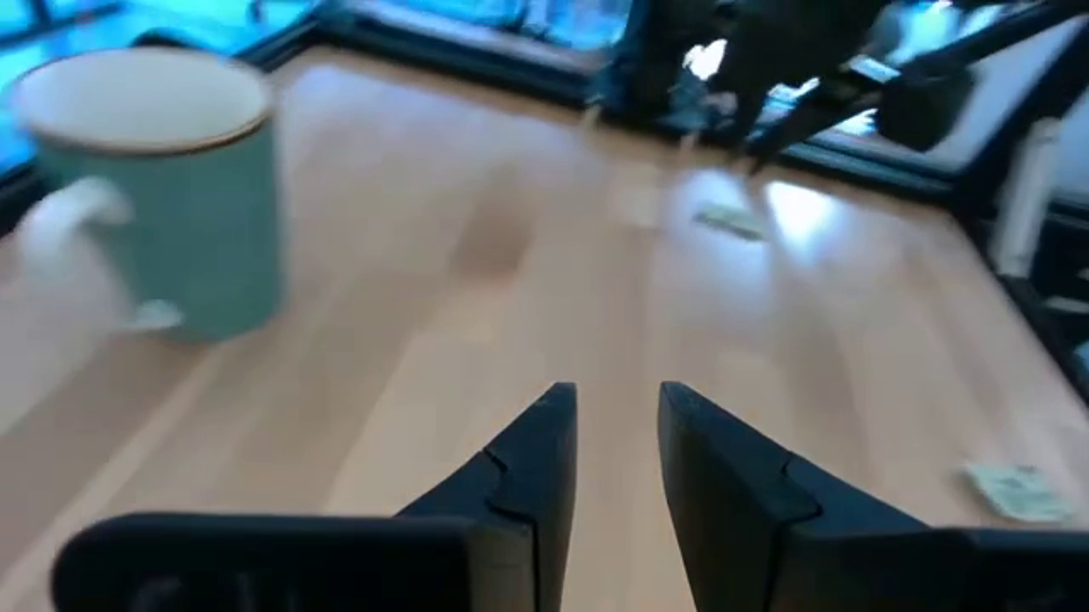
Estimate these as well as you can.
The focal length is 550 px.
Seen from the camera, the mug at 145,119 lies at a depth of 22.0 cm.
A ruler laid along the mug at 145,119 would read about 13.1 cm.
